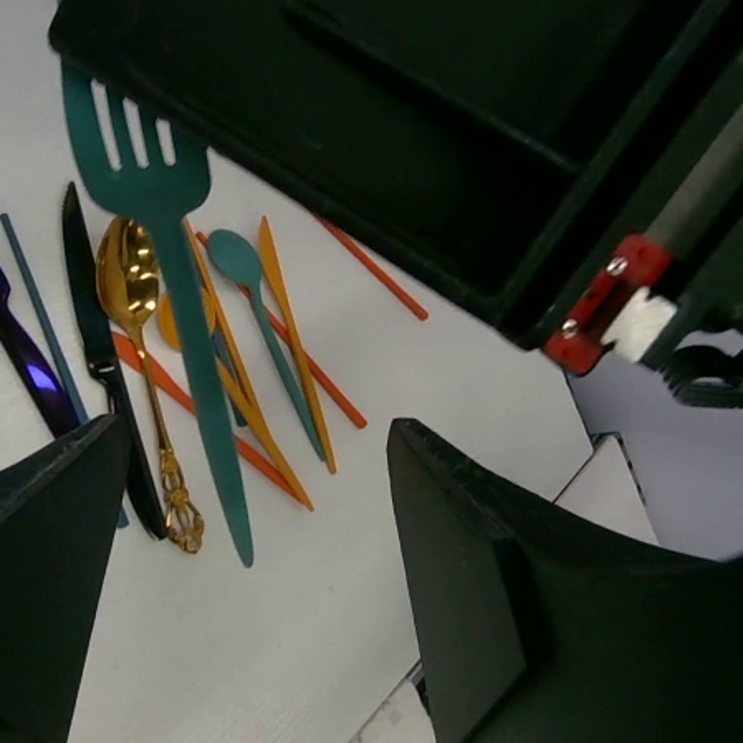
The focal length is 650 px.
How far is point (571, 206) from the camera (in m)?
0.08
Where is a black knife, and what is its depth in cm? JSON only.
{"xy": [101, 361], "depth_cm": 37.1}
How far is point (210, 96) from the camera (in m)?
0.09
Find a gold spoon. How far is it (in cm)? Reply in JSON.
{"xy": [128, 267], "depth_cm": 36.7}
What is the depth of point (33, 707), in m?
0.10
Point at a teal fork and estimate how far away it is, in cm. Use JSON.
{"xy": [161, 192], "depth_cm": 11.4}
